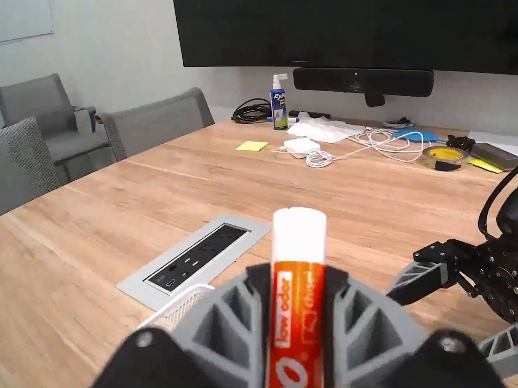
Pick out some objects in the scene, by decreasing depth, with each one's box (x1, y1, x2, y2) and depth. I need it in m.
spray bottle: [270, 73, 288, 130], 1.171 m
white paper towel: [287, 113, 365, 144], 1.140 m
gray mesh chair: [101, 87, 214, 160], 1.056 m
white cable: [306, 128, 433, 168], 1.014 m
white power adapter: [284, 137, 320, 159], 0.934 m
yellow tape roll: [419, 147, 470, 171], 0.818 m

